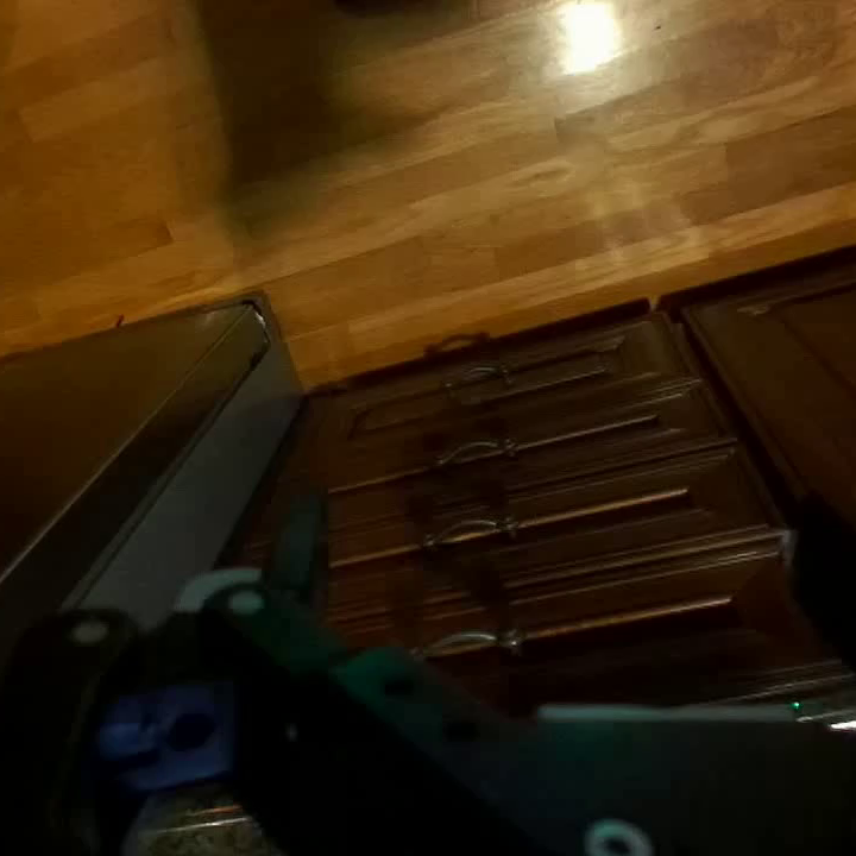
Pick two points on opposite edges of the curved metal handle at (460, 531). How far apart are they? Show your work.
True size: about 9.2 cm
Opposite edges: (423, 538), (517, 523)
Apparent size = sqrt((517 - 423)^2 + (538 - 523)^2) = 95 px
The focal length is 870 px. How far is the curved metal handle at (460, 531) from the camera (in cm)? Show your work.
Depth = focal length * true size / apparent size = 870 * 9.2 / 95 = 84.3 cm
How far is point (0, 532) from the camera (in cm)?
76.1
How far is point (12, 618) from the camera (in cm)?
66.5
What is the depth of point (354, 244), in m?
1.332
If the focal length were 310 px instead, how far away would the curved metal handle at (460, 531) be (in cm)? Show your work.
Depth = focal length * true size / apparent size = 310 * 9.2 / 95 = 30.0 cm
